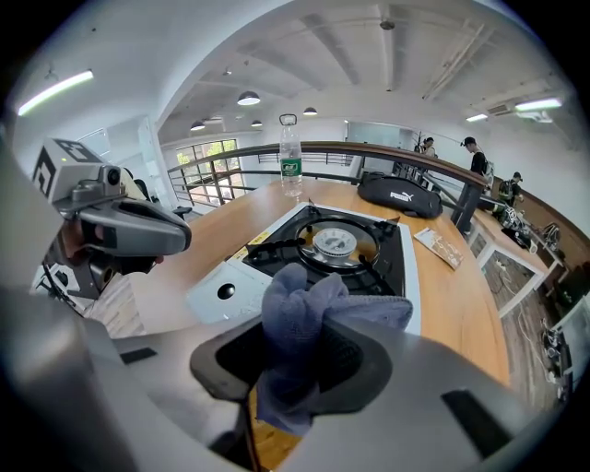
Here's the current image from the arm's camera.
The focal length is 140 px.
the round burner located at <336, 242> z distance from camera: 223 millimeters
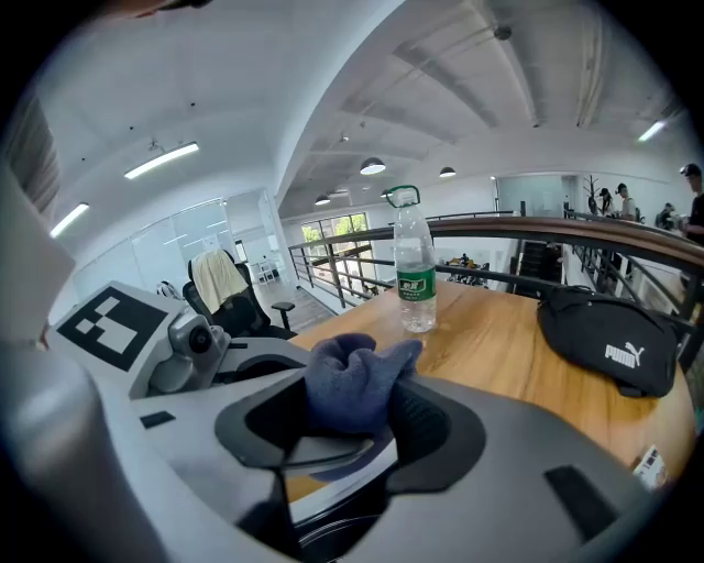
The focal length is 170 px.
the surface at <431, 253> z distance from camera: 332 millimeters
